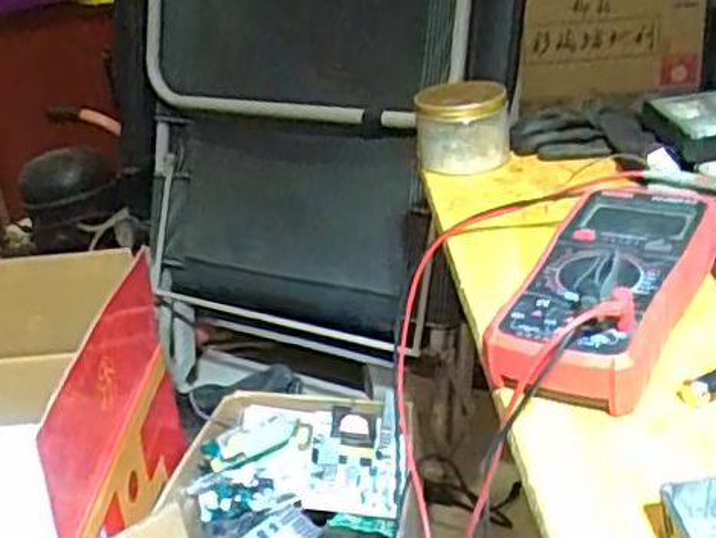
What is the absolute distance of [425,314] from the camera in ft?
3.561

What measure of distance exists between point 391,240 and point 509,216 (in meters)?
0.451

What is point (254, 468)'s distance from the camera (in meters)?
1.005

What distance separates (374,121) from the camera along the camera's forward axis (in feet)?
3.561

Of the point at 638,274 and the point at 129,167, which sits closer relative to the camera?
the point at 638,274

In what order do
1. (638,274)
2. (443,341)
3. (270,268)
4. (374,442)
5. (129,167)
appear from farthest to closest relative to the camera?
(129,167) > (270,268) > (443,341) > (374,442) > (638,274)

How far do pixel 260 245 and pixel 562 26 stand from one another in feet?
1.998

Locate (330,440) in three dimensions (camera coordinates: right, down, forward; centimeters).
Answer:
(-3.0, 19.0, 98.6)

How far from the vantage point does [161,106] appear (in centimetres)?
126.2

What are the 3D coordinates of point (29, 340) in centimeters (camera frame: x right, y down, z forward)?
(-40.1, 8.7, 109.3)

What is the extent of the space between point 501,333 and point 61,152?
47.15 inches

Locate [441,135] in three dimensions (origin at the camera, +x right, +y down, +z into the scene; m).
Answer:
(0.075, -0.119, 0.792)

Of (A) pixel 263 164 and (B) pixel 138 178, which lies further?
(B) pixel 138 178

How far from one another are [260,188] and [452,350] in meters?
0.347

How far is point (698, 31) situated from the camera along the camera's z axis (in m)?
1.424

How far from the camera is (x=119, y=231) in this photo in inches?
57.69

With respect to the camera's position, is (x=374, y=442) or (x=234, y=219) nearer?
(x=374, y=442)

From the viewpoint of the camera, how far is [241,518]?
98.3cm

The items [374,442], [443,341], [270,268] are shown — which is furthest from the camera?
[270,268]

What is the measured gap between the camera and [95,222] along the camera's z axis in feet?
4.857

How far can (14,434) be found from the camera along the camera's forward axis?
33.31 inches

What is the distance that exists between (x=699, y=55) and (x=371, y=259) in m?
0.731

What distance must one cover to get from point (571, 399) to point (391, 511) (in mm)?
532
